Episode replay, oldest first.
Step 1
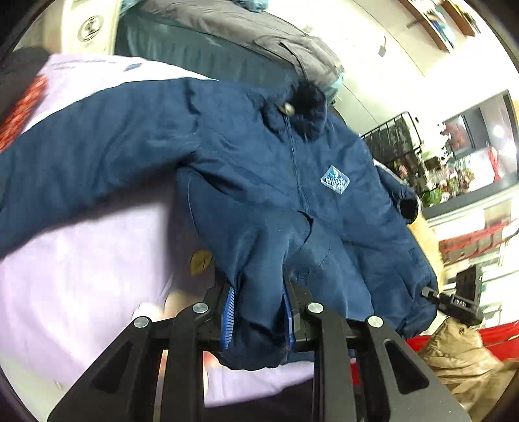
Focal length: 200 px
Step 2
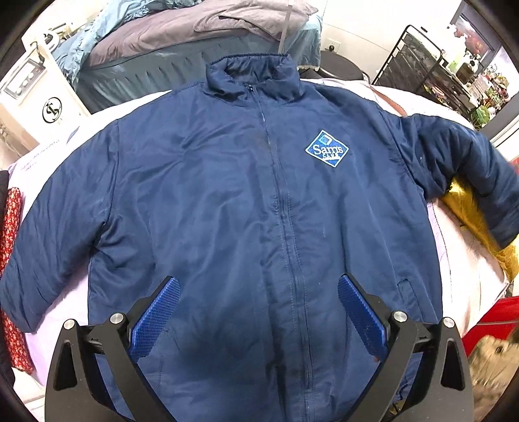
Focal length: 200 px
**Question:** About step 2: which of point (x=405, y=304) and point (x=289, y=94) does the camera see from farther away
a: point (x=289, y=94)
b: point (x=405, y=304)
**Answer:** a: point (x=289, y=94)

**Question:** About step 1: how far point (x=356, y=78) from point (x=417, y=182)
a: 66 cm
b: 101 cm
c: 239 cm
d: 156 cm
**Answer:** b: 101 cm

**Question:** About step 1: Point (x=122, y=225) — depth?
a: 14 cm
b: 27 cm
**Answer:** b: 27 cm

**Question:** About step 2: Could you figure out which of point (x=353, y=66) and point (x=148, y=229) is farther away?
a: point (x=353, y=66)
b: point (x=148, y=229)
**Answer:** a: point (x=353, y=66)

